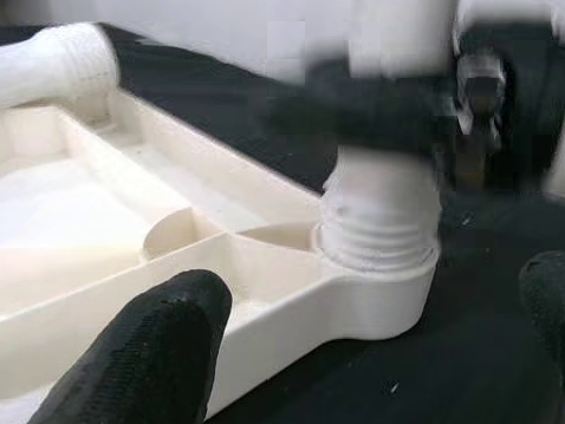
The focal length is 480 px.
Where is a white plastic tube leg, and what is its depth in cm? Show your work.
Pixel: (67, 60)
Opposite edges: (32, 38), (42, 98)
Size in pixels = sqrt((42 - 32)^2 + (98 - 38)^2) = 61 px
Physical size: about 4.4 cm
Distance from the camera = focal length * physical size / size in pixels = 480 * 4.4 / 61 = 34.6 cm
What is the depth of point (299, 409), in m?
0.198
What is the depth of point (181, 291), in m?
0.085
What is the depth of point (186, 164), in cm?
36.6
